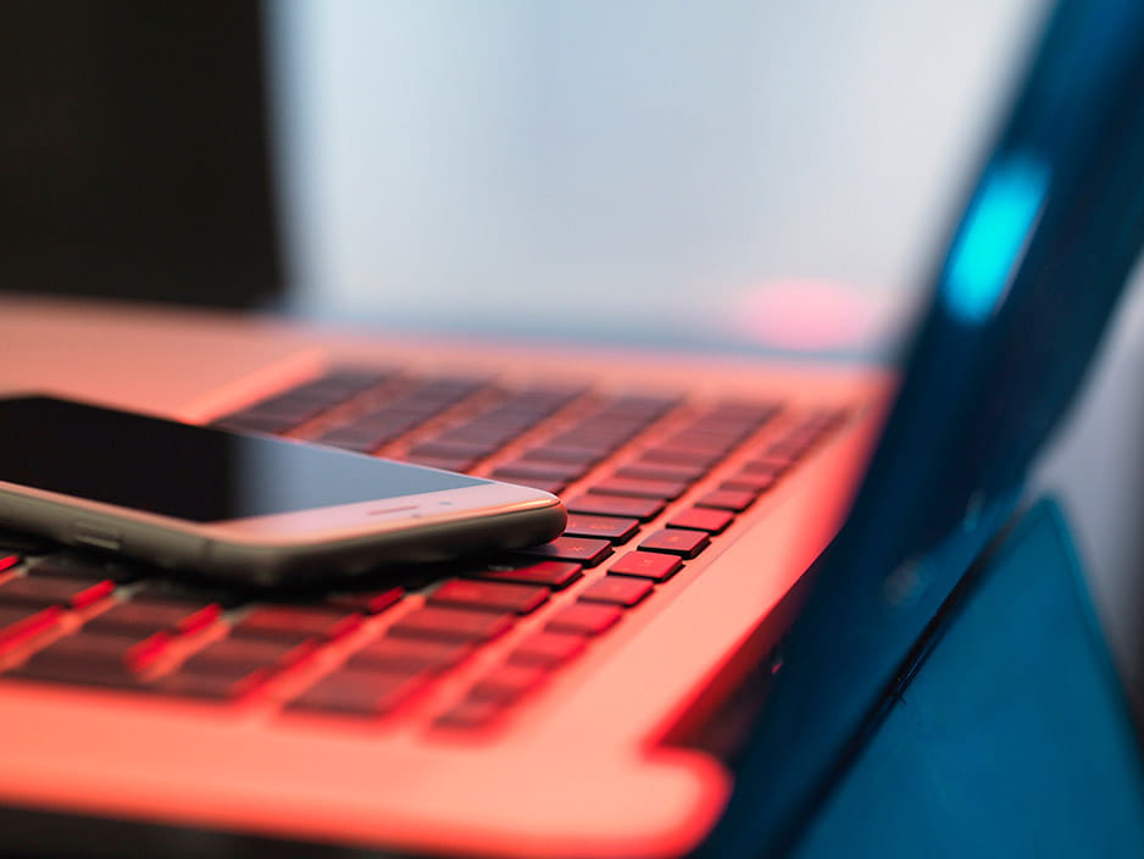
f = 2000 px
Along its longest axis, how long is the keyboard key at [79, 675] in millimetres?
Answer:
18 mm
